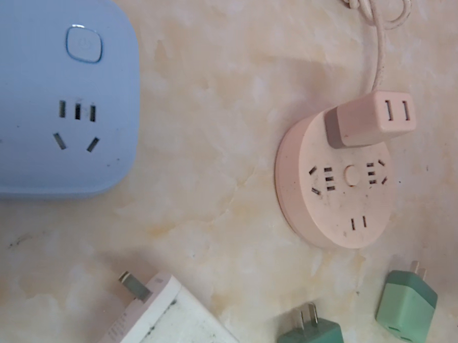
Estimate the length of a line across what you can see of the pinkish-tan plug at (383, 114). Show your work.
Physical size ≈ 5.0 cm
Edge pixels: (338, 128), (414, 106)
Size in the image = √((414 − 338)² + (128 − 106)²) = 79 px
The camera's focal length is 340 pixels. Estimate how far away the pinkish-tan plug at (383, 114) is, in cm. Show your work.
Depth = focal length × physical size ÷ size in the image = 340 × 5.0 ÷ 79 = 21.5 cm
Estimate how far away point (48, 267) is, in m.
0.171
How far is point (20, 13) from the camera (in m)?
0.152
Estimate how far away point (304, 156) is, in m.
0.231
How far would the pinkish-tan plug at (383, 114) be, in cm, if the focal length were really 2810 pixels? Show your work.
Depth = focal length × physical size ÷ size in the image = 2810 × 5.0 ÷ 79 = 177.8 cm
